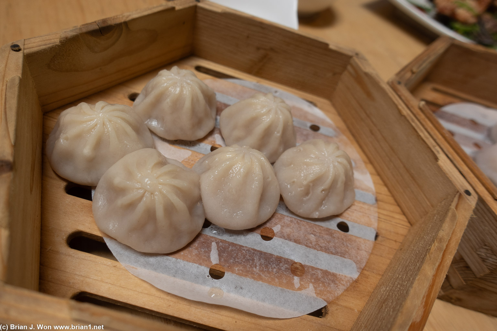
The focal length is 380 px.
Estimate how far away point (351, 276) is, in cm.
21.2
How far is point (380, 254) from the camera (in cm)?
22.6
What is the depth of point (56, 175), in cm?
20.5
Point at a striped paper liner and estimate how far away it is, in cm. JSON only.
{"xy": [258, 255], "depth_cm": 20.6}
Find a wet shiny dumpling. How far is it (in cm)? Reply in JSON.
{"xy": [149, 203], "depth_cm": 18.1}
